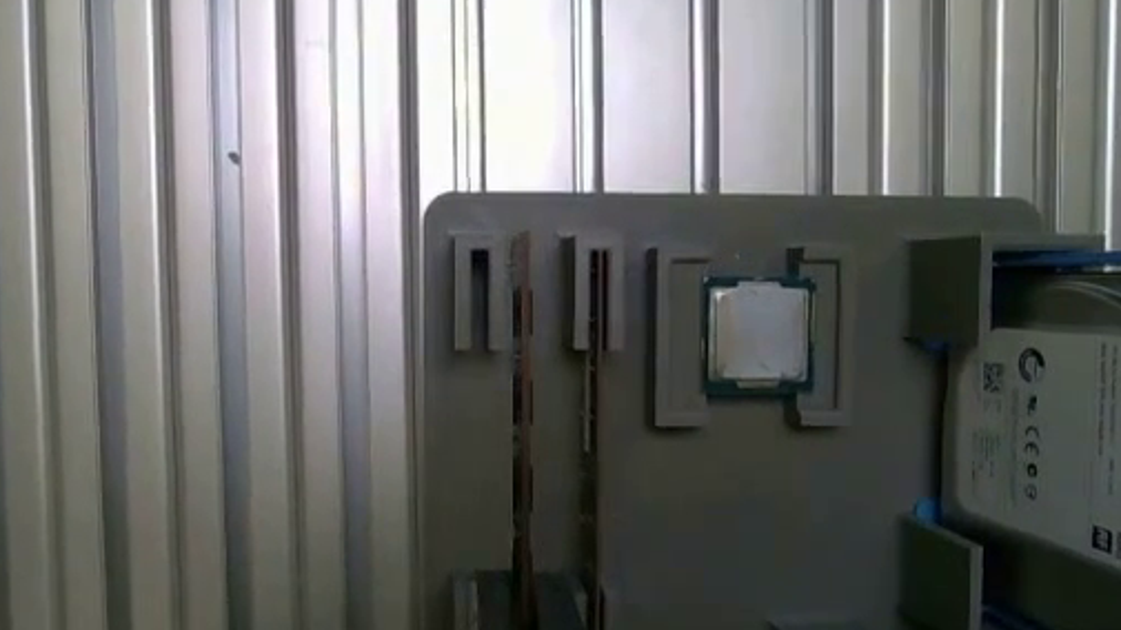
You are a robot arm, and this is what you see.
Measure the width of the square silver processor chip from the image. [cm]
3.2
